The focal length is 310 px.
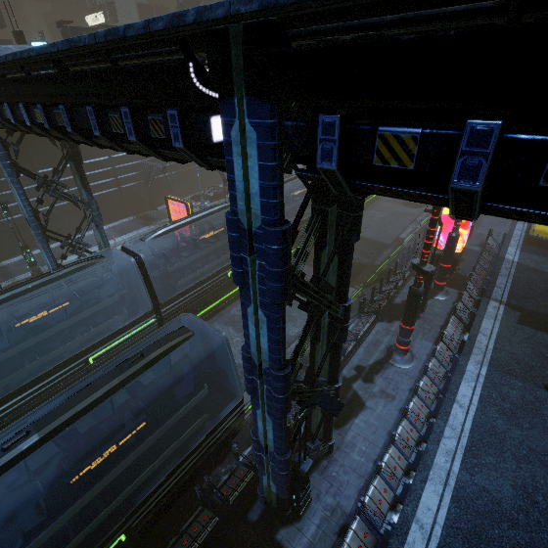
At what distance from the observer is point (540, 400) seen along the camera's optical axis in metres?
12.9

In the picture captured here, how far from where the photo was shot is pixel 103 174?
27.5 metres

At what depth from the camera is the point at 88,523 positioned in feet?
28.2

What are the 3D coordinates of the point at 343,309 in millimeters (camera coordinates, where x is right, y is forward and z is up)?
(1704, 7744, -866)

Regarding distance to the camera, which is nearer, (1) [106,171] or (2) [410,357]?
(2) [410,357]

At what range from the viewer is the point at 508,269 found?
21.0 m

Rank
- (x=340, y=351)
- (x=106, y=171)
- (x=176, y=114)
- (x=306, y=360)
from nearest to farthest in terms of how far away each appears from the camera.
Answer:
1. (x=176, y=114)
2. (x=340, y=351)
3. (x=306, y=360)
4. (x=106, y=171)

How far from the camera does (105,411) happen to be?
29.3 ft

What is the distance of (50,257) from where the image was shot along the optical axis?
14.3 meters

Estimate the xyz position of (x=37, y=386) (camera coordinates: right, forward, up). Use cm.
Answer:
(-906, 1188, -428)

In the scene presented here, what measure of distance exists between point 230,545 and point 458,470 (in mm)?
7701

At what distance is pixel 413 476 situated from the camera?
10.7 metres

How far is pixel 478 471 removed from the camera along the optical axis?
10806 mm

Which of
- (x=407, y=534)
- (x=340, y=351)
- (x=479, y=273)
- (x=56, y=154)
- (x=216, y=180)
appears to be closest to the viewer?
(x=340, y=351)

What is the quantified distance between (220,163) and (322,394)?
510 centimetres

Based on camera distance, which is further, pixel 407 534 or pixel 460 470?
pixel 460 470

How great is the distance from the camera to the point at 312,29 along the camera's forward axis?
278 centimetres

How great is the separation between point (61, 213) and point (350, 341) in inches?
1015

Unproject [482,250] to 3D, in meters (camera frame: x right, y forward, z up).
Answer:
(13.64, 20.81, 1.59)

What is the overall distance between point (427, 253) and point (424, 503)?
8159mm

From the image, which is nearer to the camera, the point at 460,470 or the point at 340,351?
the point at 340,351

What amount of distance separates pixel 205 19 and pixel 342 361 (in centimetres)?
1345

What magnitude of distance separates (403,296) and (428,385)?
6784 millimetres
